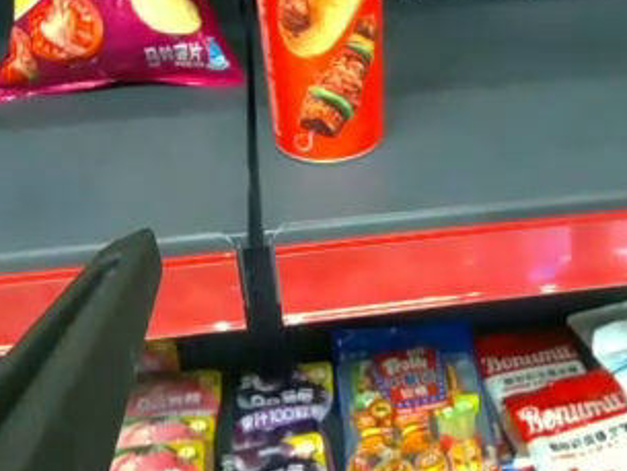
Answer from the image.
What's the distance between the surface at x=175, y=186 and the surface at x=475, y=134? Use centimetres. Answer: 17.7 centimetres
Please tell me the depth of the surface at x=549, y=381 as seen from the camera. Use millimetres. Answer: 705 millimetres
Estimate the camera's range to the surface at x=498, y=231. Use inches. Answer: 12.8 inches
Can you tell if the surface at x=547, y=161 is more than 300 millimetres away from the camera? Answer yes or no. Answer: Yes
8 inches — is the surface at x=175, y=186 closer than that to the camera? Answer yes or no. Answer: No
